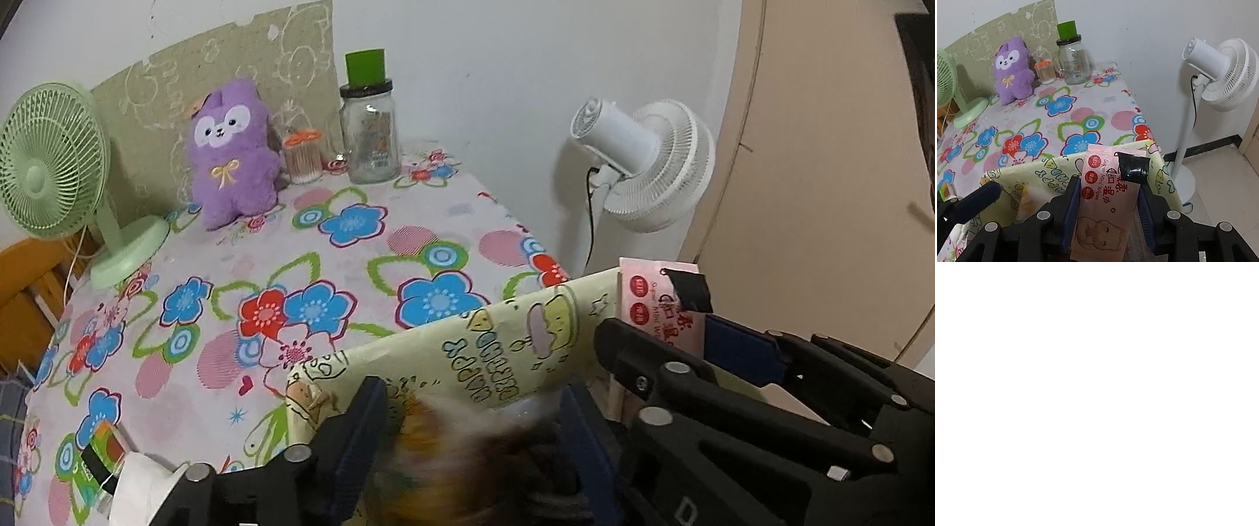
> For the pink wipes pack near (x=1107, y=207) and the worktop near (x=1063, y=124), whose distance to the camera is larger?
worktop
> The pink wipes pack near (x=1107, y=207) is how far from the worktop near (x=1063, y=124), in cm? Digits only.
29.0
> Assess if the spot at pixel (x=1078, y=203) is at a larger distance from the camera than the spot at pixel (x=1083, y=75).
Nope.
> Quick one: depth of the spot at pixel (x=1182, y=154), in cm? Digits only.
79.7
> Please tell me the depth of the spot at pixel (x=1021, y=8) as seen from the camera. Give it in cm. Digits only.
45.1
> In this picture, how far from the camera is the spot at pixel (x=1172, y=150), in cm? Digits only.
97.9
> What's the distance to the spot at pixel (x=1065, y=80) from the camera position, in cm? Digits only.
51.4
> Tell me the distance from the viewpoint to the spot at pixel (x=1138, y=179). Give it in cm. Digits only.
10.3
